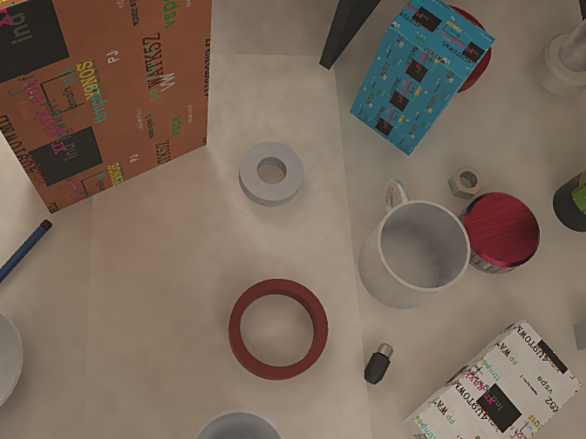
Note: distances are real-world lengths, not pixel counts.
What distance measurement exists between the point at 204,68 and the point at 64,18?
163mm

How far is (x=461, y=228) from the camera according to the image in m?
0.634

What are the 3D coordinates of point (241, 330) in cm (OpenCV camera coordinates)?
(-5.1, 11.1, 65.1)

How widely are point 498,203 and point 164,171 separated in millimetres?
360

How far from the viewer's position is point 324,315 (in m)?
0.643

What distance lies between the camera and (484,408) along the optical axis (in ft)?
2.041

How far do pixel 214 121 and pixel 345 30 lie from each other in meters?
0.175

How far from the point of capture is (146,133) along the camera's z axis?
0.618 m

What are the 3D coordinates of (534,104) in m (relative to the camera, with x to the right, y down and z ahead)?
(0.293, -0.139, 0.793)

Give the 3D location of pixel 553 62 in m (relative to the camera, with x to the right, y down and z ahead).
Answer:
(0.309, -0.187, 0.775)

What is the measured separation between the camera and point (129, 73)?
51.4 centimetres

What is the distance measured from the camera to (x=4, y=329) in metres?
0.606

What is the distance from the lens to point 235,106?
73.4 cm

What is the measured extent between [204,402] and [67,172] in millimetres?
253

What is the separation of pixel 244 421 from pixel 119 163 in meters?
0.276

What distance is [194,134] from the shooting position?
2.212 ft

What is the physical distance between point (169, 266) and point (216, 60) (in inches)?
9.91

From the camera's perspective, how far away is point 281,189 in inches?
27.07
